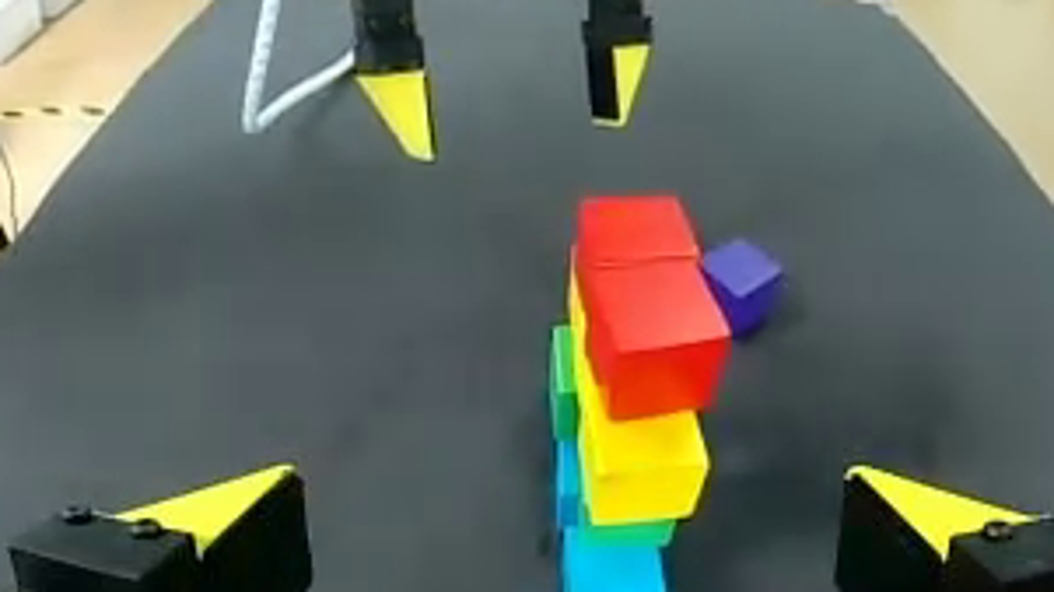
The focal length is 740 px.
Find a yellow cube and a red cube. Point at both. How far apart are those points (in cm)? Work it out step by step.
Yellow cube: pixel (642, 464), depth: about 19.1 cm
Red cube: pixel (660, 341), depth: about 18.5 cm
Difference across the image: about 3.5 cm
Depth difference = 19.1 - 18.5 = 0.6 cm
Distance = sqrt(difference across the image^2 + depth difference^2) = sqrt(3.5^2 + 0.6^2) = 3.6 cm
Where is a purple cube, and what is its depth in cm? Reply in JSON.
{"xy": [744, 278], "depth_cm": 33.5}
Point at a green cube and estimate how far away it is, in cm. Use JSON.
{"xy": [558, 383], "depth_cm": 24.9}
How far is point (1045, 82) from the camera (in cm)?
244.0
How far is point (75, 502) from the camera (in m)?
0.23
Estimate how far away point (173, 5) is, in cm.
249.9
